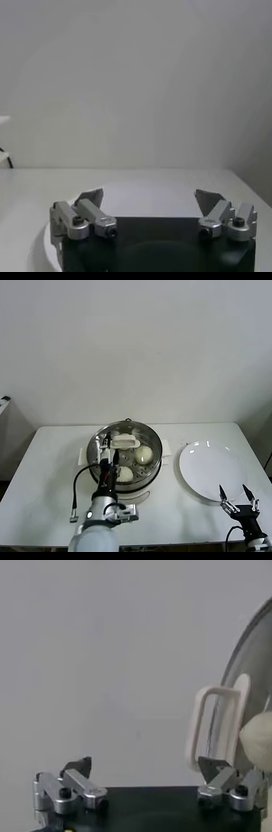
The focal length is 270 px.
Input: distance from camera to the spot at (55,759)? Give it in millimeters. Return JSON.
Output: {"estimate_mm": 600}
Input: distance from camera to the spot at (18,648)? Give it in millimeters. Return JSON.
Output: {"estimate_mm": 591}
Input: distance from camera to the spot at (65,799)? Give it in millimeters. Return JSON.
Output: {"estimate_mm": 155}
Input: distance from camera to the spot at (11,783)? Give it in millimeters. Return JSON.
Output: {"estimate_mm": 602}
Input: distance from camera to the spot at (173,584)? Give it in millimeters. Return JSON.
Output: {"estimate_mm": 577}
Input: distance from camera to the spot at (175,656)? Give it in millimeters. Return JSON.
Output: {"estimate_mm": 590}
Input: How far back from the lens is the spot at (6,641)? Give it in millimeters. Return JSON.
Output: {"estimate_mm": 591}
